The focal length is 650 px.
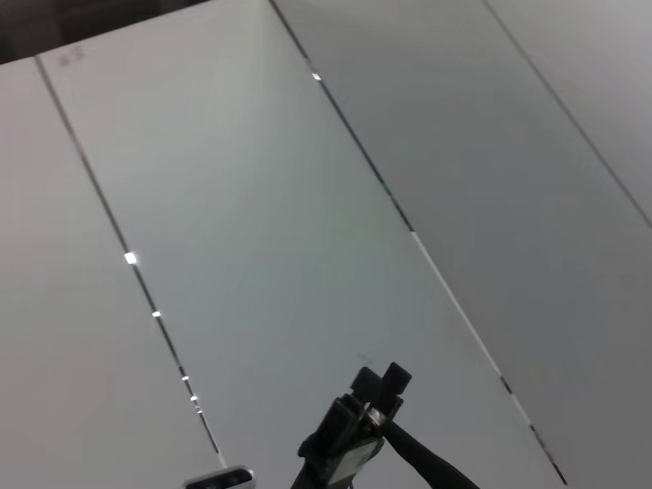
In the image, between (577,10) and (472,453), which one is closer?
(472,453)

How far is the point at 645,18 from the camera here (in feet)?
3.493

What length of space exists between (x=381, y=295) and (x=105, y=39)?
614mm

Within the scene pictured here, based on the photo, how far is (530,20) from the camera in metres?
1.156

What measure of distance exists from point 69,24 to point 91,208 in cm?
75.9

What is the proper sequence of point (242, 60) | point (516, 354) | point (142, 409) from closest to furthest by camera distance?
point (142, 409) < point (516, 354) < point (242, 60)

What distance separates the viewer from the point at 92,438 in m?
0.837

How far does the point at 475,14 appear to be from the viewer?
46.39 inches

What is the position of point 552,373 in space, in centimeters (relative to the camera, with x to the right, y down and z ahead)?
(33.0, 18.8, 95.0)

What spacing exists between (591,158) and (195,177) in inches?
25.69

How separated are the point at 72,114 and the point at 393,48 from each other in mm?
541

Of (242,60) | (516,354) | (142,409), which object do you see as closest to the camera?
(142,409)

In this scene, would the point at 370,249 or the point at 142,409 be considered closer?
the point at 142,409

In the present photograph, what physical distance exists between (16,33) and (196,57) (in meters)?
0.653

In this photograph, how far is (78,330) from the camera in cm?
88.6

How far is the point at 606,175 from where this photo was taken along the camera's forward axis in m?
1.088

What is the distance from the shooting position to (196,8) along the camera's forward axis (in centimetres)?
112.9

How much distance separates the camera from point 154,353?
89.1 centimetres

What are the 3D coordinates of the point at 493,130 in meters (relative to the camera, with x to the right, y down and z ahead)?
(0.282, -0.192, 1.096)

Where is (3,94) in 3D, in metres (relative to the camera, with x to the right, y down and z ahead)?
(-0.493, -0.229, 1.008)

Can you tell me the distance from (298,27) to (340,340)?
1.816 feet

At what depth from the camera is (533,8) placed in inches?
45.47

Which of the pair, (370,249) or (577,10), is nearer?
(370,249)
